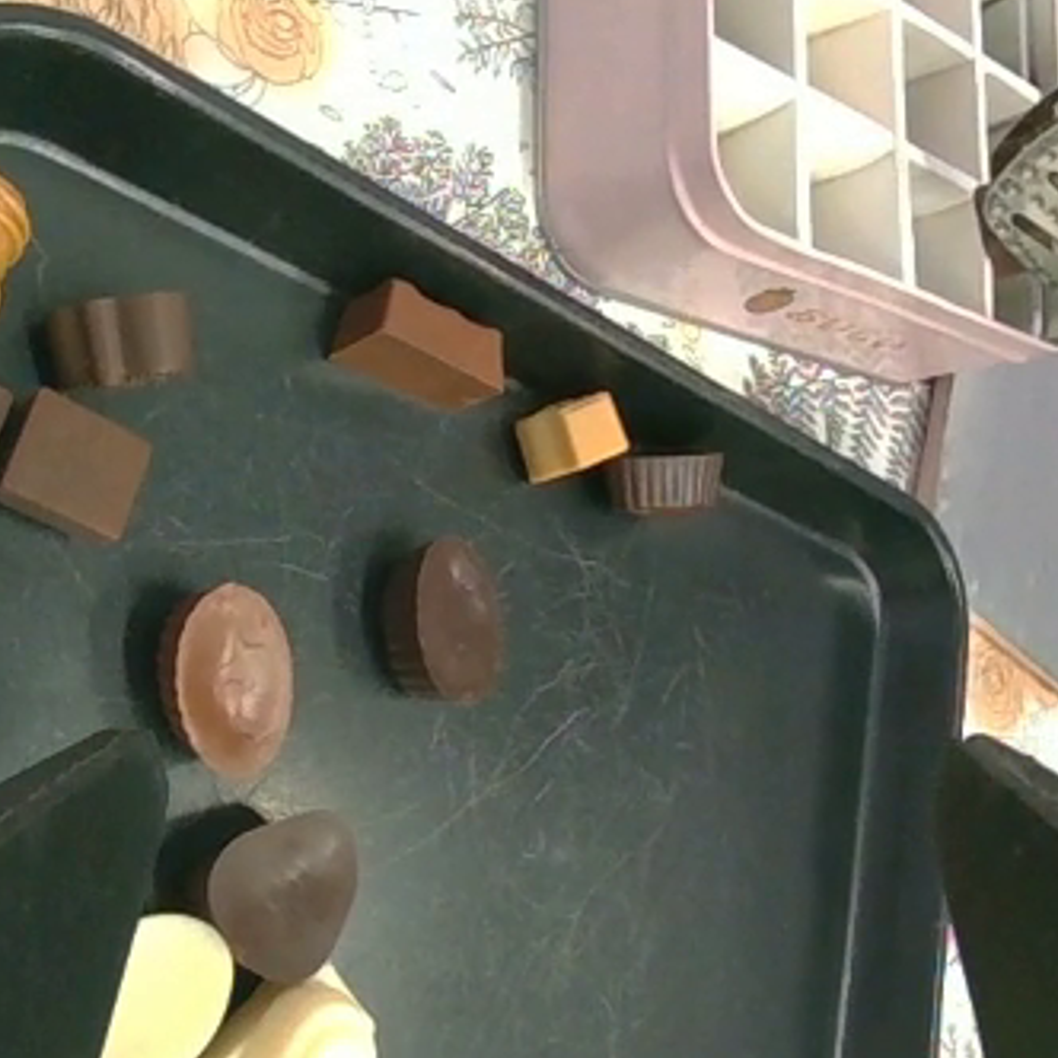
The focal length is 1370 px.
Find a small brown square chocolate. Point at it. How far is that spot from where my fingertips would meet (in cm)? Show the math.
Where the fingertips would meet: at (547, 756), depth ≈ 14.9 cm
Small brown square chocolate: at (78, 457), depth ≈ 24.2 cm
Forward = object depth - fingertip depth = 24.2 - 14.9 = 9.3 cm
Right of the fingertips ≈ -8.5 cm
Down from the fingertips ≈ -4.1 cm
Total distance = sqrt(forward^2 + right^2 + down^2) = sqrt(9.3^2 + (-8.5)^2 + (-4.1)^2) = 13.2 cm
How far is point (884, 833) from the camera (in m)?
0.426
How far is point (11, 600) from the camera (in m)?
0.250
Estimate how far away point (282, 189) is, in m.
0.278
